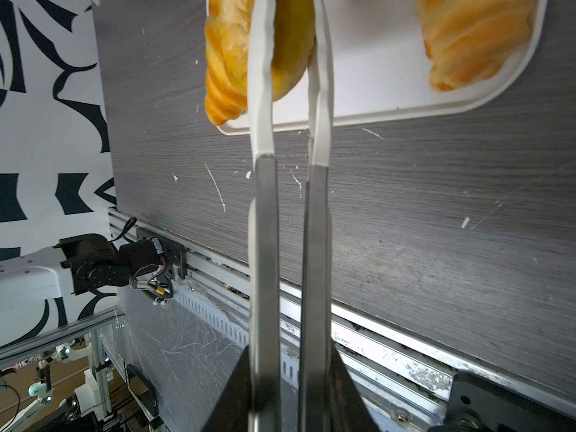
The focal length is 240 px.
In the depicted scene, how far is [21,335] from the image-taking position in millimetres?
584

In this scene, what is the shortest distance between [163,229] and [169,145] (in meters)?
0.158

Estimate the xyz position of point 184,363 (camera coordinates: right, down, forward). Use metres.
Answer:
(-0.217, 0.288, 0.504)

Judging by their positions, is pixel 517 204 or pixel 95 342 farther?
pixel 95 342

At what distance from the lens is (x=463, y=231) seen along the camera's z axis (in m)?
0.177

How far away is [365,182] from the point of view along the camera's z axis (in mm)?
218

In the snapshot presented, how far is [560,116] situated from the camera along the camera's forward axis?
141 millimetres

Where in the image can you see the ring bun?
(292, 56)

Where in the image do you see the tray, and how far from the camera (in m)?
(370, 112), 0.204 m

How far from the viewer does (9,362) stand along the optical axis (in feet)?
1.820

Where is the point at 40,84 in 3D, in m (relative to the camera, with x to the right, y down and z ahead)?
(-0.565, -0.282, 0.560)

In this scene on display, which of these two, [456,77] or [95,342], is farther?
[95,342]

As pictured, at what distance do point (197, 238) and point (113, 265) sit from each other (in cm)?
14.1

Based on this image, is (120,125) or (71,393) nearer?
(120,125)

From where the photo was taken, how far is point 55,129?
588mm

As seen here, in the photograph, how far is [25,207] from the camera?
0.565m

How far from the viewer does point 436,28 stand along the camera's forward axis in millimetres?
150

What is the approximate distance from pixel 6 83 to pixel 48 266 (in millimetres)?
454

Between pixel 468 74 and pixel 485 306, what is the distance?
0.149 metres
